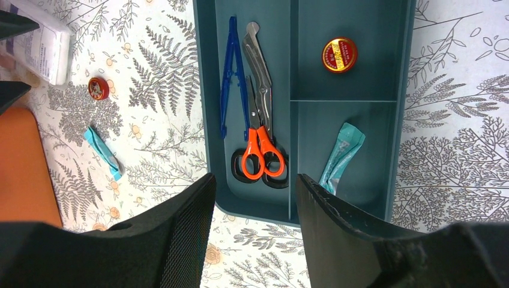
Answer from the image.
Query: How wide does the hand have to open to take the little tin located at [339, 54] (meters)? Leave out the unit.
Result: 0.025
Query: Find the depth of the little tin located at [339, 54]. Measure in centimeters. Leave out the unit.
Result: 19.2
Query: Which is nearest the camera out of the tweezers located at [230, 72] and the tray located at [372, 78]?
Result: tray
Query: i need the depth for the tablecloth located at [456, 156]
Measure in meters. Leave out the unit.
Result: 0.189
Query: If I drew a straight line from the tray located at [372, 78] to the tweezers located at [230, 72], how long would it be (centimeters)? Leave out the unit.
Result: 11.8
